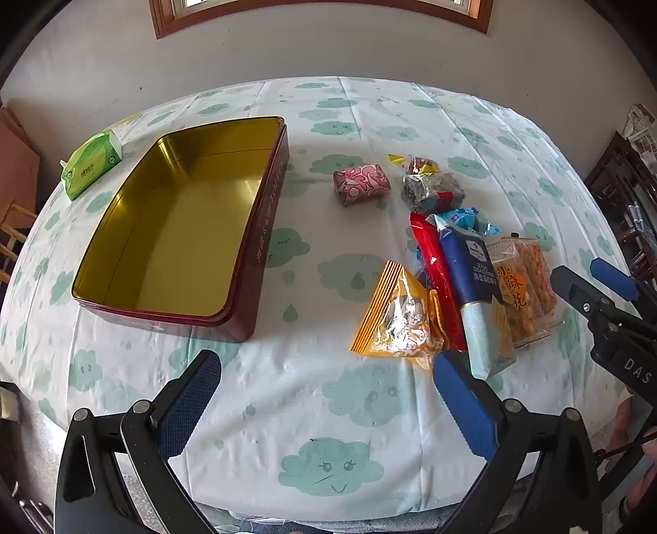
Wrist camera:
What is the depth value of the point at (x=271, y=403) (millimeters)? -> The camera is 156 mm from the point at (x=271, y=403).
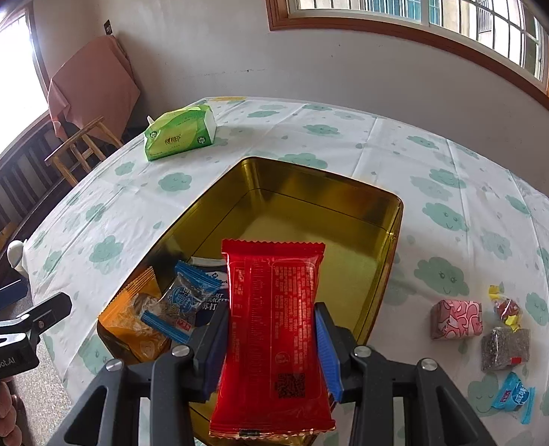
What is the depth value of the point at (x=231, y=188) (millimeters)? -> The camera is 250 mm from the point at (x=231, y=188).
